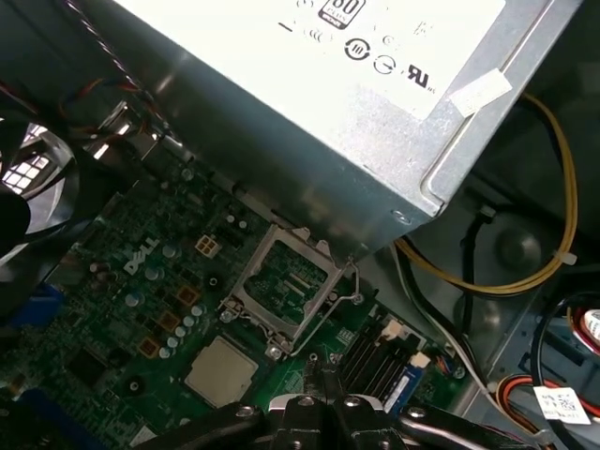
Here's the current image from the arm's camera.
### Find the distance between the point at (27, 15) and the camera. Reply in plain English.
Somewhere near 12.7 centimeters.

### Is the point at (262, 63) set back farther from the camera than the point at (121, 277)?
No.

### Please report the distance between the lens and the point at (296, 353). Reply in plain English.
About 21.6 centimeters from the camera.

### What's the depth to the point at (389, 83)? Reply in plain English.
The camera is 9.5 centimeters from the point at (389, 83).

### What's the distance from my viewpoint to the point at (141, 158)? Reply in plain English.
That's 21.2 centimeters.

